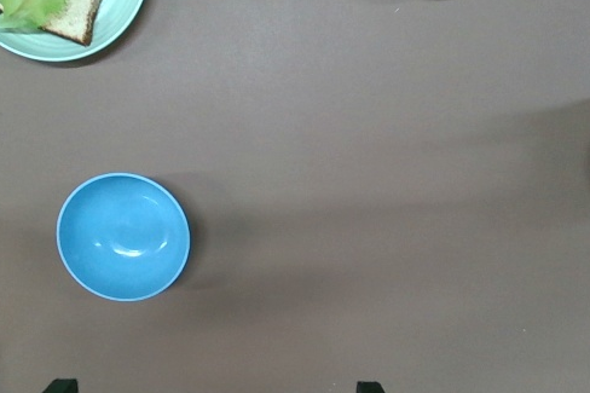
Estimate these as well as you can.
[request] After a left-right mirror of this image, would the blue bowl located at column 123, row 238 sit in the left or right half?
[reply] right
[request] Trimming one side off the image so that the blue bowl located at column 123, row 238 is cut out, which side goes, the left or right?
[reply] left
